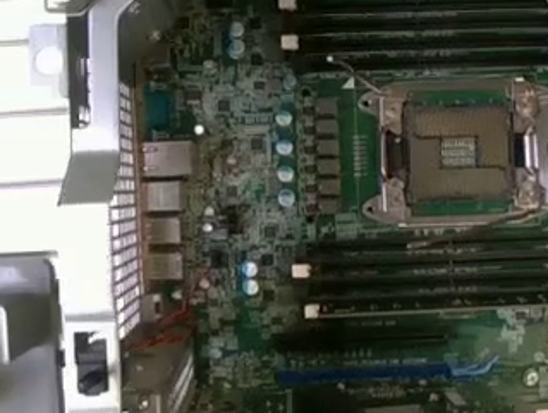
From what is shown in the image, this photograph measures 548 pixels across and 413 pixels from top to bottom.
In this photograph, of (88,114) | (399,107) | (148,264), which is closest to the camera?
(88,114)

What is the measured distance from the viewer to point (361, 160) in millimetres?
359

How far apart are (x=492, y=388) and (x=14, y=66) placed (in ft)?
0.995

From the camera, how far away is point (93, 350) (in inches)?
8.20

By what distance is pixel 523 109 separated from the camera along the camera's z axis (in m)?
0.355

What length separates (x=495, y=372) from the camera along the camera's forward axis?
1.187 ft

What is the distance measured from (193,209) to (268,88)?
75 mm

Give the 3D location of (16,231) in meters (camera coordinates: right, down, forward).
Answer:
(-0.143, 0.014, 0.374)

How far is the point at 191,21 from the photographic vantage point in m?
0.358

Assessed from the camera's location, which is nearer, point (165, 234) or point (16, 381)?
point (165, 234)

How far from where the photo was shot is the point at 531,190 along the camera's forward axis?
0.355 meters

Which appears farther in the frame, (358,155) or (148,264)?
(358,155)

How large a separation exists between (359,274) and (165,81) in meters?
0.144

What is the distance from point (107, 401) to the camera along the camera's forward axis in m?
0.208

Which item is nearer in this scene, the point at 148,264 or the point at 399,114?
the point at 148,264

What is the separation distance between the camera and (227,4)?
35.6 cm

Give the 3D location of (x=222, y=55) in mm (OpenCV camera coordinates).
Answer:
(-27, -80, 359)

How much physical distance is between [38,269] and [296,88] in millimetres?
173

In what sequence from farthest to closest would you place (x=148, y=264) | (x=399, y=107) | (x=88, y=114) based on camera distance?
1. (x=399, y=107)
2. (x=148, y=264)
3. (x=88, y=114)

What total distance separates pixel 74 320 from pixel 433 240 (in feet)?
0.681

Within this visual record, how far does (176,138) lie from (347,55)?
0.100m

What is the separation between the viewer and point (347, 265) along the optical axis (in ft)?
1.154

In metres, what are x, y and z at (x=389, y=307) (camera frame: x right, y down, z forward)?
(0.059, 0.052, 0.348)
